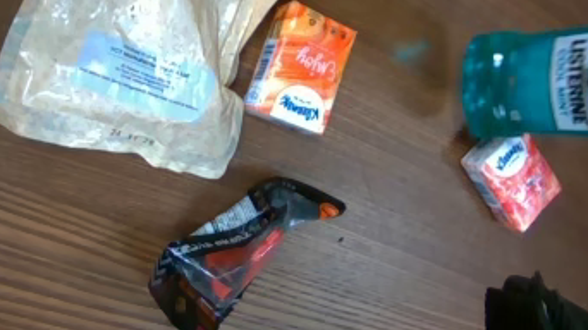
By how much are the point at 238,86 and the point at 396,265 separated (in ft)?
0.626

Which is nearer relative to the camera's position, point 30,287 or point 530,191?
point 30,287

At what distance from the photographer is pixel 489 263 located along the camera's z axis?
49.9 cm

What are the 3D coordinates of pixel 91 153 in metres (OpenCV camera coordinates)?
(-0.121, -0.006, 0.321)

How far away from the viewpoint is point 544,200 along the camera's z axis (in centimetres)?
47.7

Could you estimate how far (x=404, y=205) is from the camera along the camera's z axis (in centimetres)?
44.6

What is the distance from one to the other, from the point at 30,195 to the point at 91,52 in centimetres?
9.1

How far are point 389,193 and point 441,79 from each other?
0.098m

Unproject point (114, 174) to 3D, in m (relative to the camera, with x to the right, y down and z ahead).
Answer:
(-0.109, 0.006, 0.330)

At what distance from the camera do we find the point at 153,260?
35.1cm

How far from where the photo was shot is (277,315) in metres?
0.402

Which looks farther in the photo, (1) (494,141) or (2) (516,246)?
(2) (516,246)

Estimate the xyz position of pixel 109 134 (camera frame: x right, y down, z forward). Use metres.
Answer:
(-0.106, -0.017, 0.310)

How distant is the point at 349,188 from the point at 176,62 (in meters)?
0.170

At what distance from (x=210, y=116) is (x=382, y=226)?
0.178m

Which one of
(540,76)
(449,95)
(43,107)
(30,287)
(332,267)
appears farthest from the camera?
(449,95)

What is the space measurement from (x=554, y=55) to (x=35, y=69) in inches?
12.05

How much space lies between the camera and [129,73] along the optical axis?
29.9 centimetres

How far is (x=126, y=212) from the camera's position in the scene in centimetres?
33.7

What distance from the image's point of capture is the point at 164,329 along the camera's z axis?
0.361 metres

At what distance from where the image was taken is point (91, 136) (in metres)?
0.305

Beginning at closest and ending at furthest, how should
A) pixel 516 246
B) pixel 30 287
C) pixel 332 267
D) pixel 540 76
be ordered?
pixel 30 287, pixel 540 76, pixel 332 267, pixel 516 246

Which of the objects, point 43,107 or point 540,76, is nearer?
point 43,107
